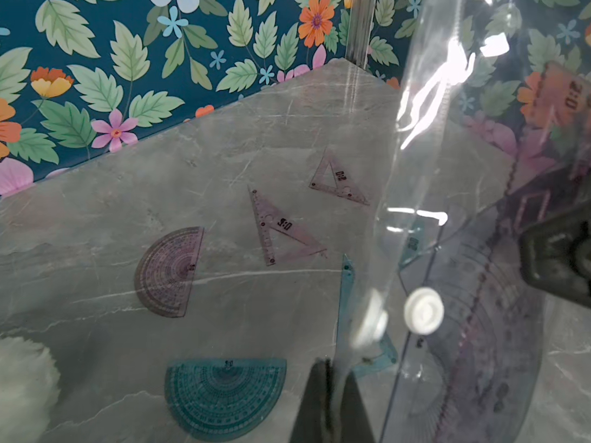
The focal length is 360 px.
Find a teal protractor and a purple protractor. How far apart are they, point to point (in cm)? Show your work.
Teal protractor: pixel (220, 393), depth ≈ 30.0 cm
Purple protractor: pixel (165, 271), depth ≈ 37.2 cm
Gap in the image plane ≈ 11.0 cm
Depth gap = 37.2 - 30.0 = 7.2 cm
Distance = sqrt(gap in the image plane^2 + depth gap^2) = sqrt(11.0^2 + 7.2^2) = 13.1 cm
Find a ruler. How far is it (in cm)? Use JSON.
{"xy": [270, 219], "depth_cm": 43.2}
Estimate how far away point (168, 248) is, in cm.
39.1
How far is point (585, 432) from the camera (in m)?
0.31
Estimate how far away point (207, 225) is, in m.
0.42
